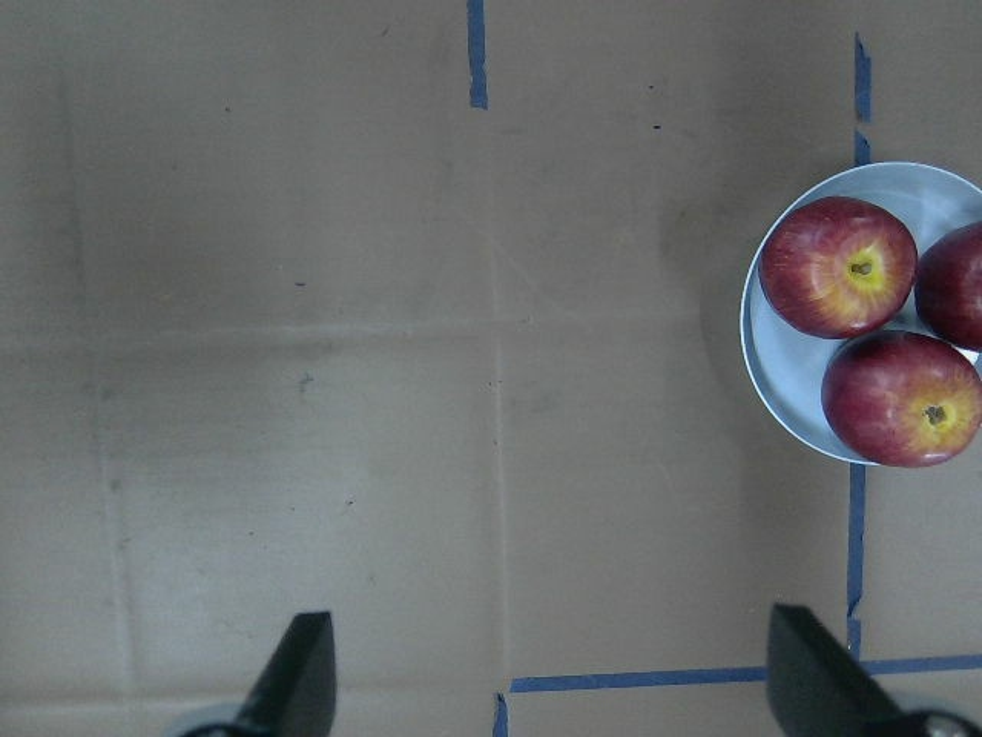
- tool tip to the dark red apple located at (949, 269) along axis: 24.4 cm
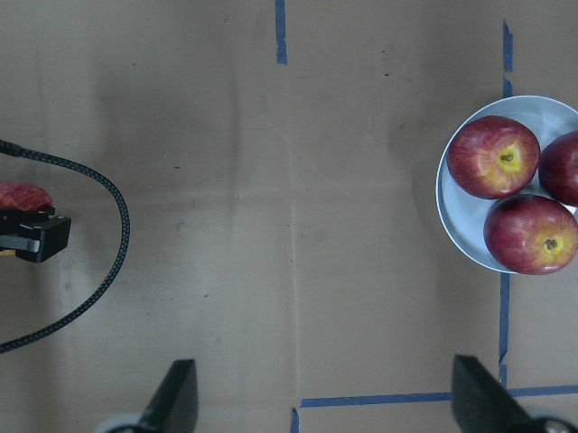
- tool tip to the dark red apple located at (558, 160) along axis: 24.4 cm
